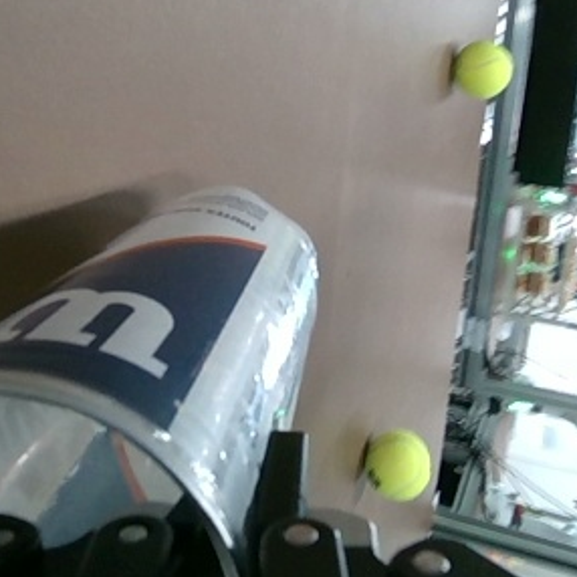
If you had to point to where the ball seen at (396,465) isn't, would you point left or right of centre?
left
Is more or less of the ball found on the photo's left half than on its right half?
less
